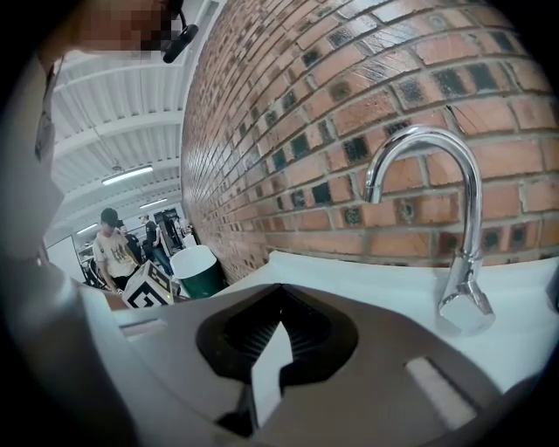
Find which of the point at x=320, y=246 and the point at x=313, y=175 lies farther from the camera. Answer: the point at x=320, y=246
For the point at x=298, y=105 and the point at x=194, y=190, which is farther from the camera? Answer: the point at x=194, y=190
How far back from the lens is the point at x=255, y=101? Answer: 327 mm
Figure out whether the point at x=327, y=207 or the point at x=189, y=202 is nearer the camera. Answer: the point at x=327, y=207
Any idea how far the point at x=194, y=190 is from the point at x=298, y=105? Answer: 1814 mm
